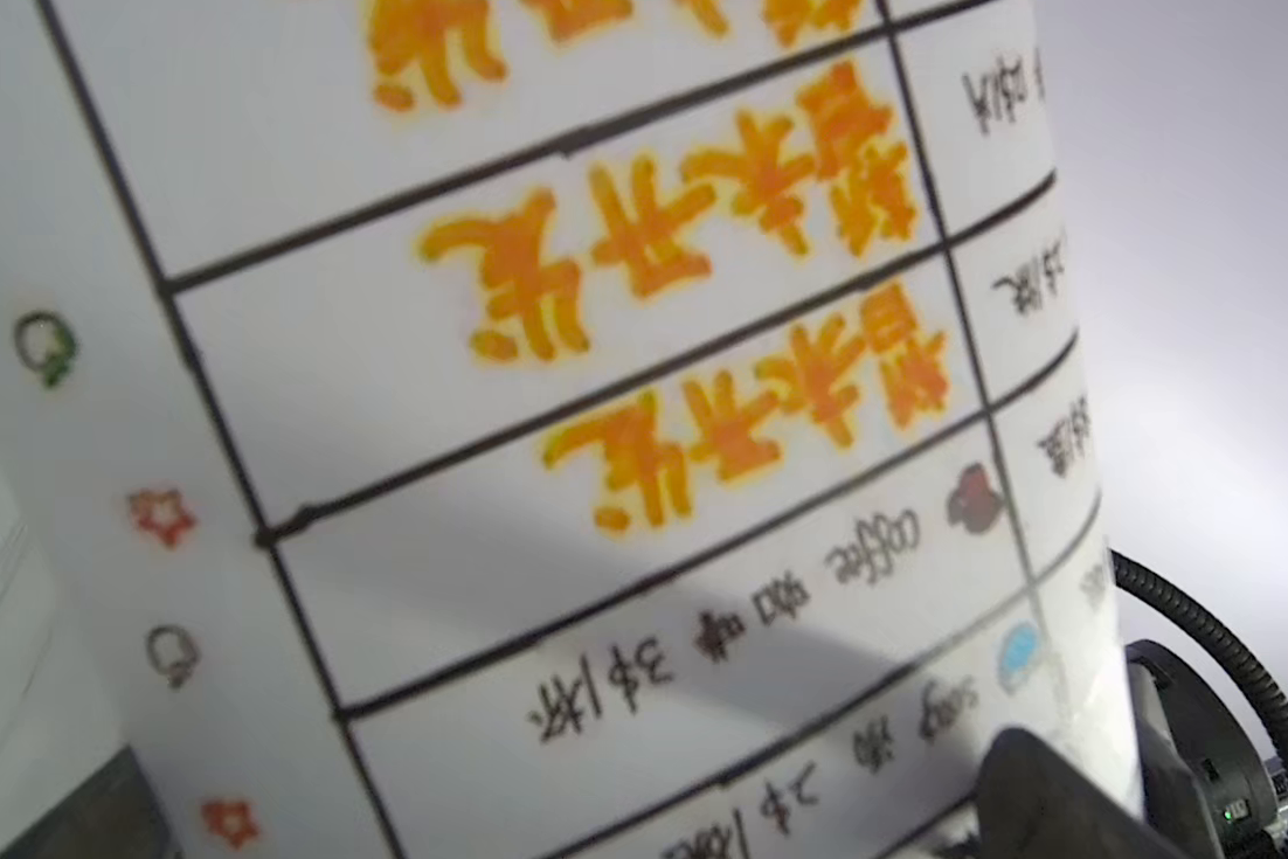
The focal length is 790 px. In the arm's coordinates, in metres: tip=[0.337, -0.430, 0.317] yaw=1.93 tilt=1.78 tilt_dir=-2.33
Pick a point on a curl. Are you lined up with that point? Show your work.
Curl: pixel (525, 243)
Spot straight below the gripper: (599, 772)
Offset right in the image: about -0.055 m
Offset up in the image: about -0.019 m, after correcting for the viewing angle (in raw pixels, the point is above the landing spot)
Image right, in the arm's axes = (cos(yaw), sin(yaw)) = (cos(1.93), sin(1.93)) = (-0.352, 0.936)
Image up, in the arm's axes = (-sin(yaw), cos(yaw)) = (-0.936, -0.352)
Move = offset right * image right + offset up * image up = -0.055 * (-0.352, 0.936) + (-0.019) * (-0.936, -0.352) = (0.037, -0.045) m
Goal = tip + move = (0.337, -0.430) + (0.037, -0.045) = (0.374, -0.475) m
Distance to move = sqrt(0.037^2 + (-0.045)^2) = 0.058 m
Lined up (within 0.02 m)? 0.058 >= 0.02, so no
